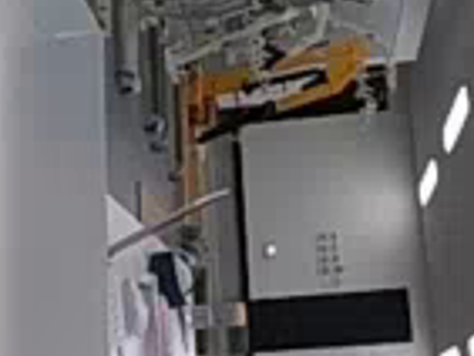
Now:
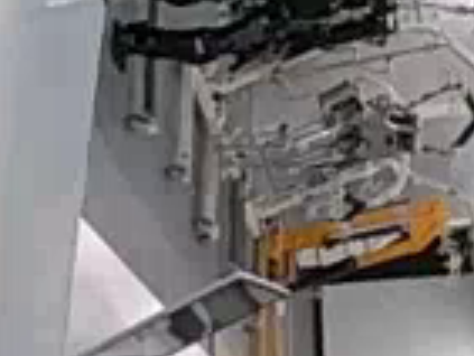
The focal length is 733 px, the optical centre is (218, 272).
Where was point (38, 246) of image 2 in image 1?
[75, 246]
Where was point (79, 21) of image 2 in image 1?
[82, 56]
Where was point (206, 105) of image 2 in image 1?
out of view
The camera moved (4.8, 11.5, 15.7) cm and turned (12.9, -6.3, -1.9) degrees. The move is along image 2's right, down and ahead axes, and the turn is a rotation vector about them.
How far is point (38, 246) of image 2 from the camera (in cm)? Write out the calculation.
Same point in image 1: (75, 246)
Lens distortion: small
Corrected for the turn = (75, 246) rotated by (-12.9, 6.3, 1.9) degrees = (154, 409)
Parallax in y = 409 - 246 = 163 px
Pixels from centre = 409 - 272 = 137 px
Depth = (focal length · move down - pixels from centre · move ahead) / parallax = (733 · 11.5 - 137 · 15.7) / 163 = (8429.5 - 2150.9) / 163 = 6278.6 / 163 = 38.5 cm
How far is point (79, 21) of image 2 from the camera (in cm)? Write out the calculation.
Same point in image 1: (82, 56)
Lens distortion: small
Corrected for the turn = (82, 56) rotated by (-12.9, 6.3, 1.9) degrees = (172, 226)
Parallax in y = 226 - 21 = 205 px
Pixels from centre = 226 - 272 = -46 px
Depth = (focal length · move down - pixels from centre · move ahead) / parallax = (733 · 11.5 - (-46) · 15.7) / 205 = (8429.5 - (-722.2)) / 205 = 9151.7 / 205 = 44.6 cm
